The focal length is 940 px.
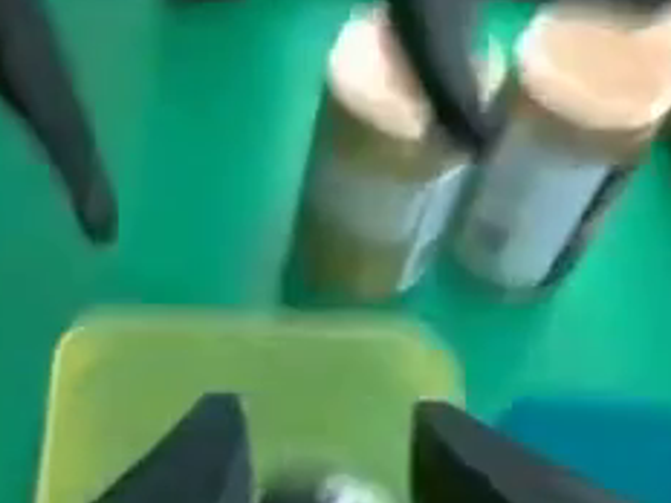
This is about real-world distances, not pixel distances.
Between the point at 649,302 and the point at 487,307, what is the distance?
75 mm

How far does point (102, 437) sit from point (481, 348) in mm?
159

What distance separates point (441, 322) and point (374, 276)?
0.038 metres

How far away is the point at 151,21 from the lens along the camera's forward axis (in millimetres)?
492

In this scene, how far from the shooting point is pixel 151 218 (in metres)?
0.408

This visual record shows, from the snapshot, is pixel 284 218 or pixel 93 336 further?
pixel 284 218

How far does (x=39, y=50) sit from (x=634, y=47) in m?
0.248

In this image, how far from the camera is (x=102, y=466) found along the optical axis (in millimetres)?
330

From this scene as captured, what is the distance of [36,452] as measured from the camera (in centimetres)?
33.0

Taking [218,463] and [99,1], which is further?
[99,1]

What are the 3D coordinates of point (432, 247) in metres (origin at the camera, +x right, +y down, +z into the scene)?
(0.038, -0.002, 0.387)

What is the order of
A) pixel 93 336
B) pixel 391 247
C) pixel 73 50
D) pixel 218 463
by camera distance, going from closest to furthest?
pixel 218 463, pixel 93 336, pixel 391 247, pixel 73 50

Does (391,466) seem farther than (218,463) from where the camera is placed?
Yes

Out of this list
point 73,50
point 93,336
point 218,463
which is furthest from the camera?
point 73,50

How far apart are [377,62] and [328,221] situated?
0.067 meters

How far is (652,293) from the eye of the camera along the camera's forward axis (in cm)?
42.9

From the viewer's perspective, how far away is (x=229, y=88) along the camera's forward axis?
469 mm

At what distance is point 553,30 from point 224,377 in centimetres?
17.2

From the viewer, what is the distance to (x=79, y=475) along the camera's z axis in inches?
12.74

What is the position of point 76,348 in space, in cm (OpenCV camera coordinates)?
(-8.7, 3.2, 30.7)

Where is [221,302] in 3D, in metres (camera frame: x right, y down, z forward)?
(-0.048, 0.021, 0.386)

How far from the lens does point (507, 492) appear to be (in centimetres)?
8.0

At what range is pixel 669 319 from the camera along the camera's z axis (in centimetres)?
42.1
